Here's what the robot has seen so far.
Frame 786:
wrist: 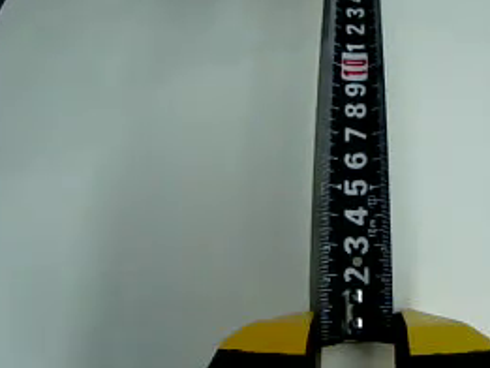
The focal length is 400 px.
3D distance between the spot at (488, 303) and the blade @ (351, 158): 2.9 inches
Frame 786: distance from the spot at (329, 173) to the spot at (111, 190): 3.8 inches
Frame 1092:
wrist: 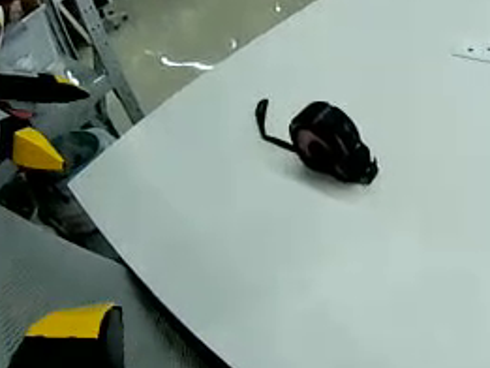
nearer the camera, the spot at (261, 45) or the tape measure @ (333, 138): the tape measure @ (333, 138)
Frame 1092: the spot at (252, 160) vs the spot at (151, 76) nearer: the spot at (252, 160)
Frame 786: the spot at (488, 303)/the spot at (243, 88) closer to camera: the spot at (488, 303)
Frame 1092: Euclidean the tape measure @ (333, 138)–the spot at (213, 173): 7.8 inches
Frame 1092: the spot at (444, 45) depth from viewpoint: 23.6 inches
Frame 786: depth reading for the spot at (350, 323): 4.5 inches
